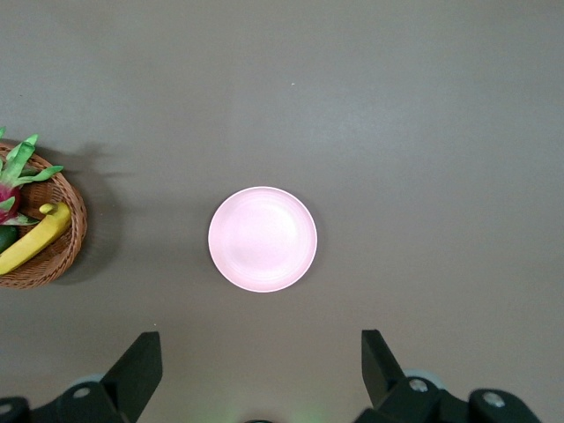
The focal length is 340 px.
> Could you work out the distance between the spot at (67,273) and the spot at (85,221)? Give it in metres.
Looks like 0.121 m.
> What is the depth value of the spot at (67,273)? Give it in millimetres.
The spot at (67,273) sits about 658 mm away.
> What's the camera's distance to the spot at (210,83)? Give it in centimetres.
Close to 60.3 cm.
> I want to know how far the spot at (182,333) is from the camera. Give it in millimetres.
Maybe 674 mm.
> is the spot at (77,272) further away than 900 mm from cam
No.
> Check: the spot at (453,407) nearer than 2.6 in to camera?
No.
